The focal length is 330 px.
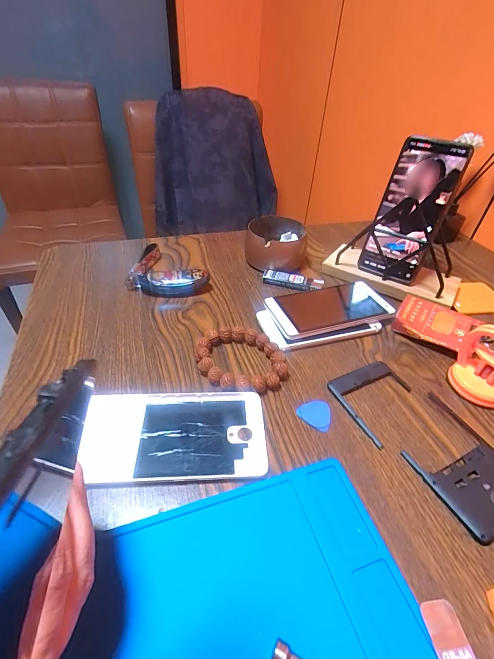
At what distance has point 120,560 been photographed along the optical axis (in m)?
0.205

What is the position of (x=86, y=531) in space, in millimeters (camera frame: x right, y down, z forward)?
(-75, 94, 155)

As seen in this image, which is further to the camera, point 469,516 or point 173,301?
point 173,301

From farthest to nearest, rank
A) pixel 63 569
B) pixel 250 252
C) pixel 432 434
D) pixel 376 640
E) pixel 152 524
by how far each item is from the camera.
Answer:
1. pixel 250 252
2. pixel 432 434
3. pixel 152 524
4. pixel 376 640
5. pixel 63 569

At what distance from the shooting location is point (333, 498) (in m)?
0.238

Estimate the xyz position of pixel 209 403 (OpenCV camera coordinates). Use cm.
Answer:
(-3.4, 6.6, 29.4)

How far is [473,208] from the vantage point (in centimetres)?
57.5

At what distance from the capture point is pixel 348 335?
36.8cm

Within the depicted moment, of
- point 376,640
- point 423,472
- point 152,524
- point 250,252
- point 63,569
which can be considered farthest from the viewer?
point 250,252

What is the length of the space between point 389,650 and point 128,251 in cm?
50.8

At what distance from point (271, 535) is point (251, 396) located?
4.29 inches

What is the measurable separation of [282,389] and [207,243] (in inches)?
11.78

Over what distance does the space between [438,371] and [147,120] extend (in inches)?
38.20

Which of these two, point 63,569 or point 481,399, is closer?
point 63,569

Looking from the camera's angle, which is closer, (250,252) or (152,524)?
(152,524)

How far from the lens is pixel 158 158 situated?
3.097 ft

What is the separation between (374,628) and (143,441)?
7.51 inches

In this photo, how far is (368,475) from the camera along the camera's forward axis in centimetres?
25.4

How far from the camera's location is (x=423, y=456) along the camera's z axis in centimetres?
26.8

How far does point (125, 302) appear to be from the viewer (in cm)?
40.4

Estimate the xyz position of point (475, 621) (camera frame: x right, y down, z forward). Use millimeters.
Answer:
(133, 170, 193)

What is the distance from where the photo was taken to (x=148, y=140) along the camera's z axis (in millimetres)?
944

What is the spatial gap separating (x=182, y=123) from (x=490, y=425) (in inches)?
38.31
